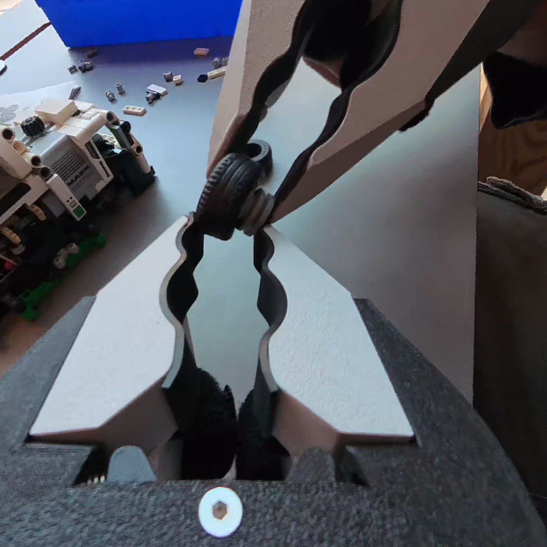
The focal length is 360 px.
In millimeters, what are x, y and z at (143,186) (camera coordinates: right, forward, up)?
(-99, 257, 66)

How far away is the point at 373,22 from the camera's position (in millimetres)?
148

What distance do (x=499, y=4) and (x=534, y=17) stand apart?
0.119 meters

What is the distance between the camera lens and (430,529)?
53 millimetres

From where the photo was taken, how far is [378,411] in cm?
7.2

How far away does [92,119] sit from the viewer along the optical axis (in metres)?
0.205

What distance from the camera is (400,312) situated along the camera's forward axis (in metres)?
0.188

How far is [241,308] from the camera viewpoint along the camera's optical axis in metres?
0.197

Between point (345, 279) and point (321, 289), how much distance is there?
10.4 centimetres

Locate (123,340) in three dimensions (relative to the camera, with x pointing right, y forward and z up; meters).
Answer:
(-0.035, 0.079, -0.015)

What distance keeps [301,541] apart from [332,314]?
0.052 meters

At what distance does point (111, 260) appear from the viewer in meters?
0.225

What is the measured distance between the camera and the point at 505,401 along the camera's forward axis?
31.4 cm

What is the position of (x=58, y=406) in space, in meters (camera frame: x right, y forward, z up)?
(-0.041, 0.063, -0.025)

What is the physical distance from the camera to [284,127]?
28.6cm

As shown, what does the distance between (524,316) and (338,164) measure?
27.2 cm

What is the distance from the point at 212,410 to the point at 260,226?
0.092 m

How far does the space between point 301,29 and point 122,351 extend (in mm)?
126
